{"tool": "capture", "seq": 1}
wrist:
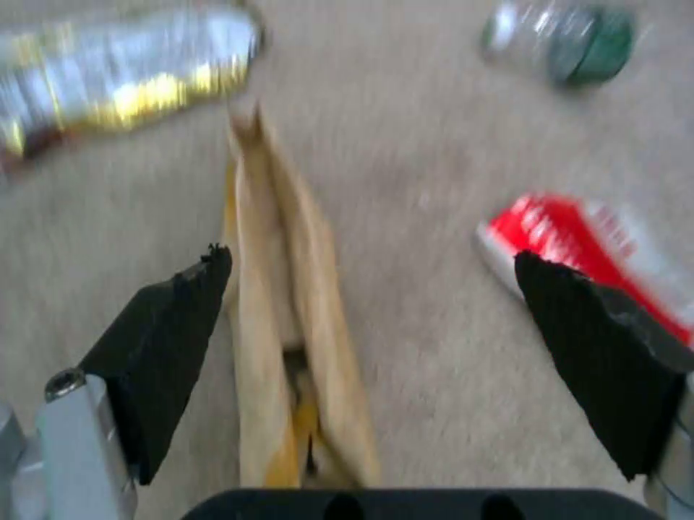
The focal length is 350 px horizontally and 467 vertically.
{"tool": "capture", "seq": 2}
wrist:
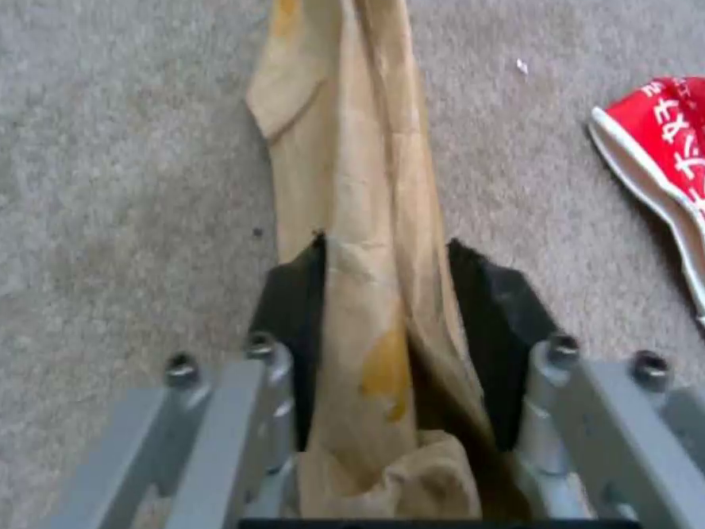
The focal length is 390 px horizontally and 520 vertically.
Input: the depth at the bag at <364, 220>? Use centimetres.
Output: 12.0
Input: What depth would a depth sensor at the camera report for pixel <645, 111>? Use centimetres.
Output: 22.9
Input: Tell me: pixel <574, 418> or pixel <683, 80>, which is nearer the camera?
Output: pixel <574, 418>
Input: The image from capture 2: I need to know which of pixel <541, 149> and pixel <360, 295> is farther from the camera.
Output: pixel <541, 149>
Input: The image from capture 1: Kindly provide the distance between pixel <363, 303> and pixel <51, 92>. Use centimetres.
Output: 21.9
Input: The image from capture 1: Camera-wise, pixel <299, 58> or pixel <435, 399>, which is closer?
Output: pixel <435, 399>
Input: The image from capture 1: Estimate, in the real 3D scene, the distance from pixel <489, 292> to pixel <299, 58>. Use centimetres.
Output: 21.5
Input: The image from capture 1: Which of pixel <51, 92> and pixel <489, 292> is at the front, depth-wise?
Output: pixel <51, 92>
